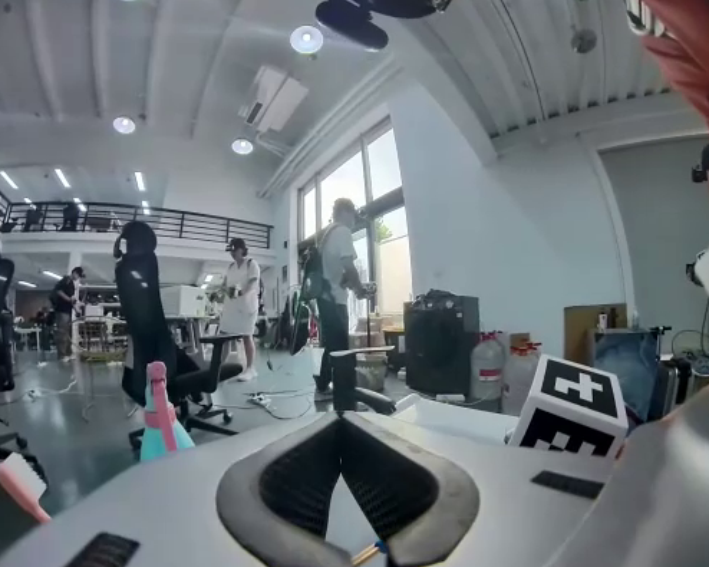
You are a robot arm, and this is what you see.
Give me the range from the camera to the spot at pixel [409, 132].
It's 3.01 m away.
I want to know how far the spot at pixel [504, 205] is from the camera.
The spot at pixel [504, 205] sits about 2.23 m away.
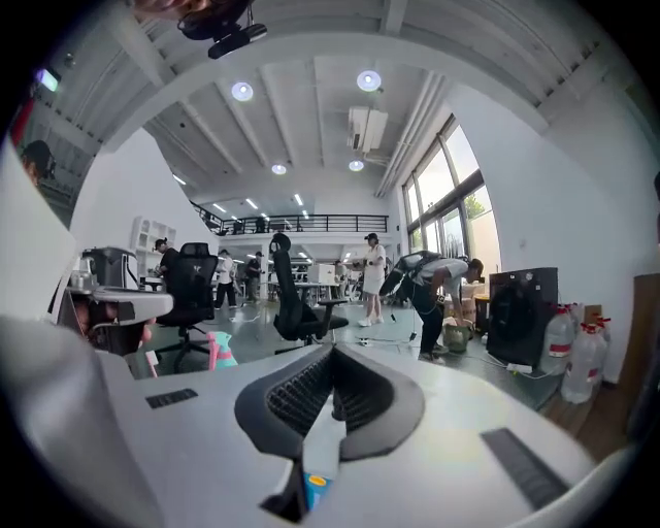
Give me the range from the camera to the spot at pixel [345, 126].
It's 4.85 m away.
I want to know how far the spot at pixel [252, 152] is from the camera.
The spot at pixel [252, 152] sits about 5.91 m away.
